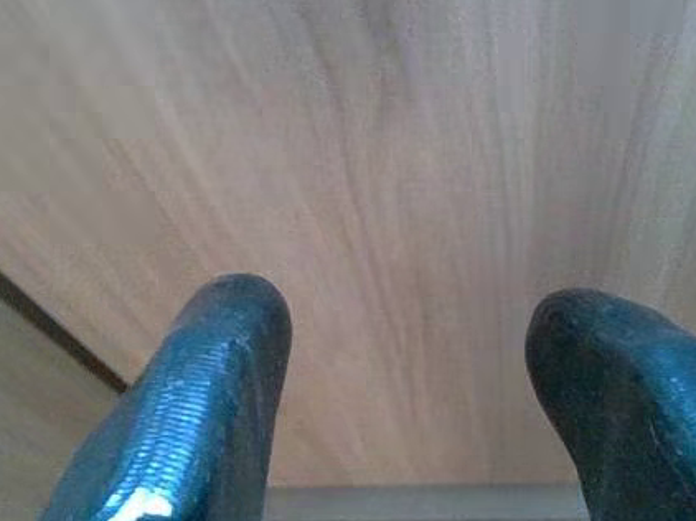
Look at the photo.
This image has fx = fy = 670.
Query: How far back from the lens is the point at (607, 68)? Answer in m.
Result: 0.253
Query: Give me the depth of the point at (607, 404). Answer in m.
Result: 0.076
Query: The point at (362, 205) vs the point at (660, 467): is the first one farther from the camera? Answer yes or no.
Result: yes
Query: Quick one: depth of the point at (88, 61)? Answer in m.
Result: 0.270
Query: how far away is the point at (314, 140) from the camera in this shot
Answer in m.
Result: 0.297
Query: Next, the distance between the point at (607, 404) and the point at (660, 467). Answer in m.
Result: 0.013
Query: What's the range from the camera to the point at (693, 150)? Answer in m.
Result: 0.285
